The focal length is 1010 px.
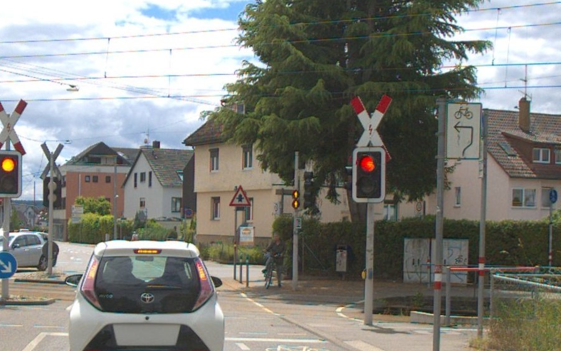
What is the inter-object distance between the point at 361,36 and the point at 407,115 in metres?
4.17

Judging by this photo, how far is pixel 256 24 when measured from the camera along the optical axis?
3491 centimetres

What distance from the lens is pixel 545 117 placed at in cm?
7410

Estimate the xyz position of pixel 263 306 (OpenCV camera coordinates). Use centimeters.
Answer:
(-43, 315, 2576)

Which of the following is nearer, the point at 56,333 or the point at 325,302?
the point at 56,333

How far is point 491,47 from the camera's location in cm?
3422

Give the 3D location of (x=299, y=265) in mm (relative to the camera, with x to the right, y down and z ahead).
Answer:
(566, 2608, 30904)

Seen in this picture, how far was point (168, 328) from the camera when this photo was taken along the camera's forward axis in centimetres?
1008

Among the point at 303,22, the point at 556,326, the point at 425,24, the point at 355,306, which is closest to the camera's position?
the point at 556,326

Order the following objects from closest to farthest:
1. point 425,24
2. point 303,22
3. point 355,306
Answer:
point 355,306, point 425,24, point 303,22

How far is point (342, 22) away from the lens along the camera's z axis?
3383 cm

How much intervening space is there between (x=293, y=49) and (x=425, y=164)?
21.8ft

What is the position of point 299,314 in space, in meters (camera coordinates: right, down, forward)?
(0.44, 2.98, 22.88)

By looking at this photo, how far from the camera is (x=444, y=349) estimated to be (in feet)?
48.0

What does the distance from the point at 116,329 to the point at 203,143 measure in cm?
5284

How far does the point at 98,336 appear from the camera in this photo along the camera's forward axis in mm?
9910

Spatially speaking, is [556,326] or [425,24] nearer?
[556,326]

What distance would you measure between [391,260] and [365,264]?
2.88ft

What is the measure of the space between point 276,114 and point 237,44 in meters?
3.17

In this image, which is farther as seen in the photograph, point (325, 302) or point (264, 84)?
point (264, 84)

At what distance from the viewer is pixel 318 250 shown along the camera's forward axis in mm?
39578

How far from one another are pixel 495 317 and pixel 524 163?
54.2 m

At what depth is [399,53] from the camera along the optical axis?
30.6 meters
